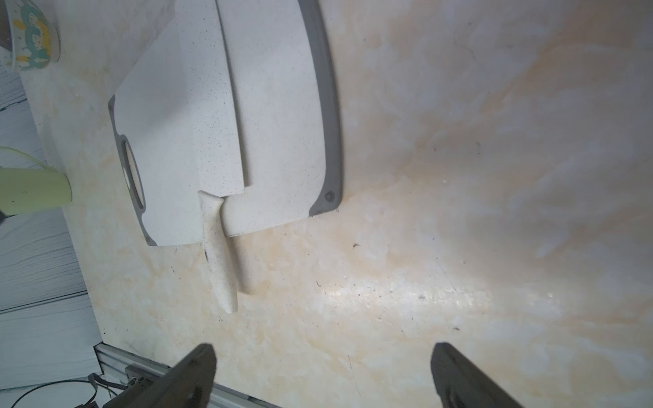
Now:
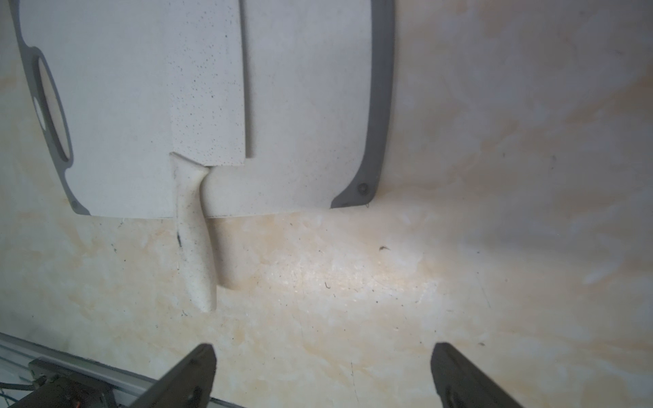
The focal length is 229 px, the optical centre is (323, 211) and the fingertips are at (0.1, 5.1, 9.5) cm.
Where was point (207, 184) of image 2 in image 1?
[225, 210]
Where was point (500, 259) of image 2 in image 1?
[454, 243]
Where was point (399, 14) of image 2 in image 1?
[334, 60]
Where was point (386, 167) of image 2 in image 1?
[346, 176]
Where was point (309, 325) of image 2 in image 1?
[310, 321]
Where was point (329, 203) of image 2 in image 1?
[307, 213]
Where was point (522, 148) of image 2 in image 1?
[450, 141]
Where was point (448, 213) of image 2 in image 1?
[401, 207]
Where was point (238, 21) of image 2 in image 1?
[231, 91]
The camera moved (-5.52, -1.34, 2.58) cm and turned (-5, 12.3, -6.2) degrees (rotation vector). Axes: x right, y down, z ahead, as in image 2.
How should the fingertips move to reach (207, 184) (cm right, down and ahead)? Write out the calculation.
Match in image 1: (225, 210)
Lens distortion: small
With the camera's turn undone = (225, 210) rotated by (5, -12.3, 6.2) degrees = (161, 174)
Shift in x = 161 - 207 = -46 px
Pixels from centre = 161 - 323 = -162 px
Depth = (focal length · move right - pixels from centre · move ahead) / shift = (229 · (-5.52) - (-162) · 2.58) / (-46) = (-1264.08 - (-417.96)) / (-46) = -846.12 / (-46) = 18.4 cm
Right of the camera ≈ -9.3 cm
Down from the camera ≈ -2.0 cm
From the fingertips = (right, down, depth) - fingertips = (-9.3, -2.0, 18.4) - (0.1, 5.1, 9.5) = (-9.4, -7.1, 8.9) cm
Is that point where the fingertips would close? no
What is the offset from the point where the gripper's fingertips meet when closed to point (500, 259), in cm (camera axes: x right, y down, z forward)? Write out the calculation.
Match in image 1: (454, 243)
Lens distortion: small
With the camera's turn undone = (454, 243) rotated by (5, -12.3, 6.2) degrees = (392, 231)
Shift in x = 392 - 500 = -108 px
Pixels from centre = 392 - 323 = 69 px
Depth = (focal length · move right - pixels from centre · move ahead) / shift = (229 · (-5.52) - 69 · 2.58) / (-108) = (-1264.08 - 178.02) / (-108) = -1442.1 / (-108) = 13.4 cm
Right of the camera ≈ 10.4 cm
Down from the camera ≈ 2.6 cm
From the fingertips = (right, down, depth) - fingertips = (10.4, 2.6, 13.4) - (0.1, 5.1, 9.5) = (10.3, -2.5, 3.9) cm
Is that point where the fingertips would close? no
